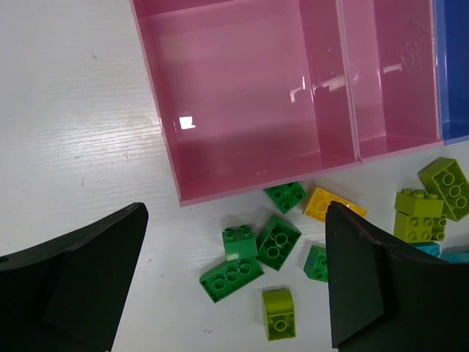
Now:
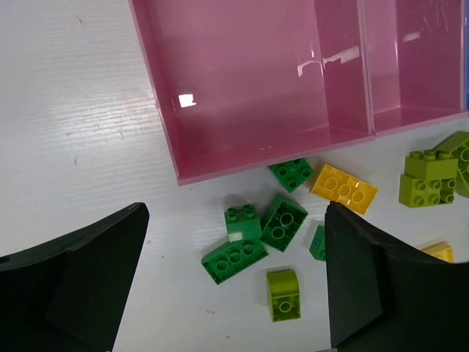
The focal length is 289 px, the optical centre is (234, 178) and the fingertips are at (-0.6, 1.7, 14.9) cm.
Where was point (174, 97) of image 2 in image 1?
[175, 119]
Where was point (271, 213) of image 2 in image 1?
[266, 234]
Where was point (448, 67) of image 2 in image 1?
[425, 100]
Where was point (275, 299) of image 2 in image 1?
[271, 318]
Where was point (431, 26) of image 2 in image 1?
[408, 65]
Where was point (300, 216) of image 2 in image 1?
[294, 236]
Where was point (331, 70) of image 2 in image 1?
[320, 97]
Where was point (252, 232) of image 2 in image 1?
[248, 252]
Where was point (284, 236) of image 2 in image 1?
[279, 255]
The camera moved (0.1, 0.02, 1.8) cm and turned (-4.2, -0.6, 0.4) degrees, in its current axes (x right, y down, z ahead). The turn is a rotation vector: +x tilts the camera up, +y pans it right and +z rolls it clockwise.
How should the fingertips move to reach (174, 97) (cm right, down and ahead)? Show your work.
Same point in image 1: (175, 119)
Lens distortion: small
Corrected for the turn = (175, 119) rotated by (4.2, 0.6, -0.4) degrees = (177, 97)
Disparity in x = 177 - 174 = 3 px, too small to triangulate
Depth by eye ~ 25.8 cm
Right of the camera = (x - centre x) * depth / focal length = (174 - 234) * 25.8 / 289 = -5.4 cm
Down from the camera = (y - centre y) * depth / focal length = (97 - 178) * 25.8 / 289 = -7.2 cm
Offset = (right, down, depth) - fingertips = (-5.4, -7.2, 25.8) - (-0.6, 1.7, 14.9) = (-4.8, -8.9, 10.9) cm
Would closing now pinch that exact spot? no
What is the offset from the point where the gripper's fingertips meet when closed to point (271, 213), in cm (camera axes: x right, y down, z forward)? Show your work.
Same point in image 1: (266, 234)
Lens distortion: small
Corrected for the turn = (266, 234) rotated by (4.2, 0.6, -0.4) degrees = (269, 212)
Disparity in x = 269 - 271 = -2 px, too small to triangulate
Depth by eye ~ 27.8 cm
Right of the camera = (x - centre x) * depth / focal length = (271 - 234) * 27.8 / 289 = 3.6 cm
Down from the camera = (y - centre y) * depth / focal length = (213 - 178) * 27.8 / 289 = 3.4 cm
Offset = (right, down, depth) - fingertips = (3.6, 3.4, 27.8) - (-0.6, 1.7, 14.9) = (4.2, 1.7, 12.9) cm
Would closing now pinch that exact spot? no
